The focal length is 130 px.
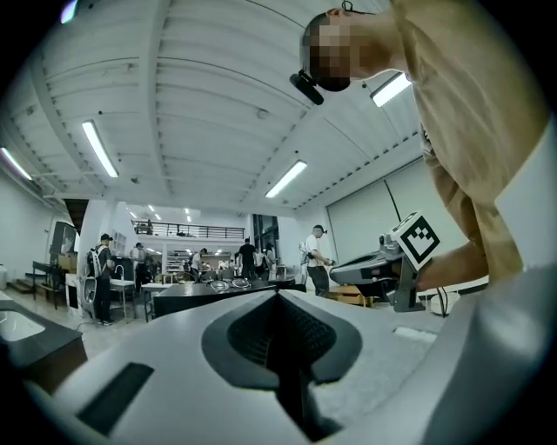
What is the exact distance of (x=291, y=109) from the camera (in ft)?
4.48

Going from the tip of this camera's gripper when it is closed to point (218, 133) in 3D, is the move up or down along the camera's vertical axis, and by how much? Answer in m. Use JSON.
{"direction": "up", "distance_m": 1.312}

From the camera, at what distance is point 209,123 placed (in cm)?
137.1

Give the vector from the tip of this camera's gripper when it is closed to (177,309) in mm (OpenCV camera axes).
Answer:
(-243, 149, 115)

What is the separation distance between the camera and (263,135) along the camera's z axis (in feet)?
5.60

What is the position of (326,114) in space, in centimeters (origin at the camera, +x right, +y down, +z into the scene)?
(60.3, -136.0, 131.4)

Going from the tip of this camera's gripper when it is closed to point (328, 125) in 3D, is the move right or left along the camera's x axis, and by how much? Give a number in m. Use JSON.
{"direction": "right", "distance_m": 0.732}

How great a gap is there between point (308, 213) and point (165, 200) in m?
3.92

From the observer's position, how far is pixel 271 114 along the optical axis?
1.41 metres

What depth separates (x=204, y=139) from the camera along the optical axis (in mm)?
1586

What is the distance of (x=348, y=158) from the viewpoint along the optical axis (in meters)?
2.33

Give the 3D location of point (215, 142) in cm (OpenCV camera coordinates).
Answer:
(-94.2, -120.7, 167.3)

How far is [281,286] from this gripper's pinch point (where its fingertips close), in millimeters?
323

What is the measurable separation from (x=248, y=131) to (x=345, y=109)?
139.7 cm

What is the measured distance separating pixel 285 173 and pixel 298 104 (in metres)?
1.05

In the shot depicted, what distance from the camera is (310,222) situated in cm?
404.8

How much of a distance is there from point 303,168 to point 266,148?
2.218 ft

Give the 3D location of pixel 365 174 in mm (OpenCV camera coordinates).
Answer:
(2010, -1128, 2634)

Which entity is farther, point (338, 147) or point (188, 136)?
point (338, 147)

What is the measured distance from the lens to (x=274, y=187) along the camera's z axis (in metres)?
2.45

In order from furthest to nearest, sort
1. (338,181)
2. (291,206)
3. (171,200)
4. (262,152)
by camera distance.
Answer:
(291,206)
(338,181)
(171,200)
(262,152)

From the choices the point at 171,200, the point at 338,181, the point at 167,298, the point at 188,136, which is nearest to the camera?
the point at 167,298

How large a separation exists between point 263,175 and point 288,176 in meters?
0.61

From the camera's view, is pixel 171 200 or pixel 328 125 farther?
pixel 171 200

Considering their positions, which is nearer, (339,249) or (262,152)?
(262,152)

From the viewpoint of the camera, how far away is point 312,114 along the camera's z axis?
134.8 centimetres

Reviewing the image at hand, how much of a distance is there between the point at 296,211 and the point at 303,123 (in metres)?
3.17
